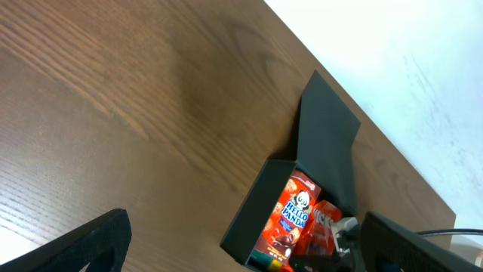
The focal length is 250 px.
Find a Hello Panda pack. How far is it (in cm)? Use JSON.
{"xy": [289, 216], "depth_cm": 39.9}
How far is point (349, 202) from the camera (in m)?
0.490
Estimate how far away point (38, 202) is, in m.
0.304
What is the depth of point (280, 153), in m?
0.501
